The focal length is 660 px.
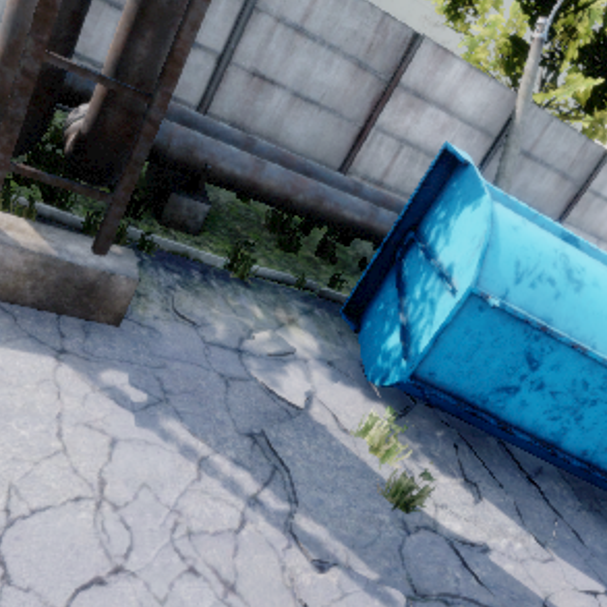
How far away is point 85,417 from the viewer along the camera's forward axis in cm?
560

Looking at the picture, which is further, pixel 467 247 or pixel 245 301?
pixel 245 301

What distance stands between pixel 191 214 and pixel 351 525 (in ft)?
16.6

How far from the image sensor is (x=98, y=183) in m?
7.15

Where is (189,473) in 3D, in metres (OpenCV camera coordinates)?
(-0.91, 1.41, 5.57)

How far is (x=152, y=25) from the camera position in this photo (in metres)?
6.08

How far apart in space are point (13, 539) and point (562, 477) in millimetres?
6877

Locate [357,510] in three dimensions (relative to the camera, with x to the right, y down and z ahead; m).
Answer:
(0.53, 1.93, 6.08)

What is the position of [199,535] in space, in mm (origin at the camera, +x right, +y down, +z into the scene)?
(-757, 1764, 5070)

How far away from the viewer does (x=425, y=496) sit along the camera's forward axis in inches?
249

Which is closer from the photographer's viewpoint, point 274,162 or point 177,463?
point 177,463

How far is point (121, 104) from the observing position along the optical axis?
6.39 m

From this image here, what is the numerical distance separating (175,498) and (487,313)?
12.0ft

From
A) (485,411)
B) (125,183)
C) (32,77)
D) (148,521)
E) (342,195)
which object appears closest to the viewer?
(148,521)

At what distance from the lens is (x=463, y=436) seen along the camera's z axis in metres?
8.20

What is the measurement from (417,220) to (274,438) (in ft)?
12.3

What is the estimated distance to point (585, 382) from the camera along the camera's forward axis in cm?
711

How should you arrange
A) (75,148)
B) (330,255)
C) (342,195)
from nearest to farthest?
(75,148) → (342,195) → (330,255)

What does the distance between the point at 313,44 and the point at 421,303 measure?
5.88 metres

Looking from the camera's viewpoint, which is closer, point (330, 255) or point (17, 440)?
point (17, 440)

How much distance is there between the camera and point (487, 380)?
23.9ft

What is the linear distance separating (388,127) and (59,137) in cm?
595

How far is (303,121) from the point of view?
12.2m
